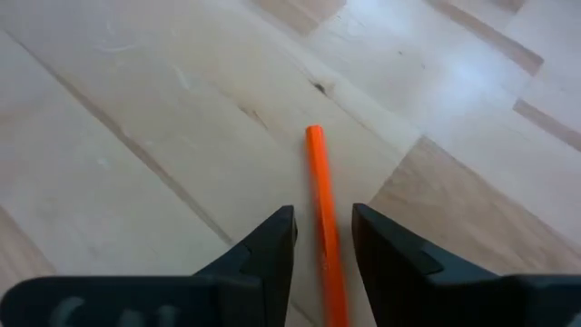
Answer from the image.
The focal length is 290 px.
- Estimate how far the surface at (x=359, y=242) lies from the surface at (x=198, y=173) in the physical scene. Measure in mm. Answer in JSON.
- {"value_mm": 66}
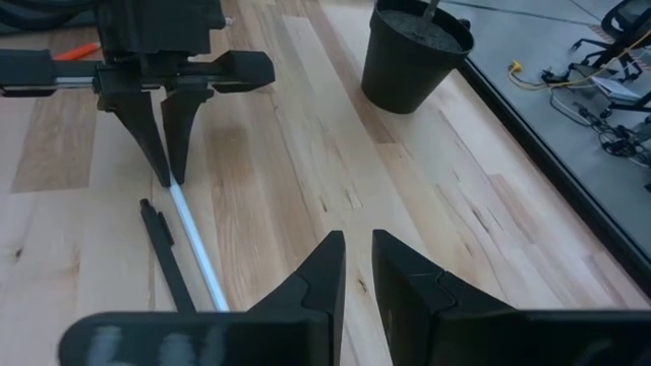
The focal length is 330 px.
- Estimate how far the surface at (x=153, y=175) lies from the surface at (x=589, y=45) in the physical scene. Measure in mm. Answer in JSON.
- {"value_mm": 4120}
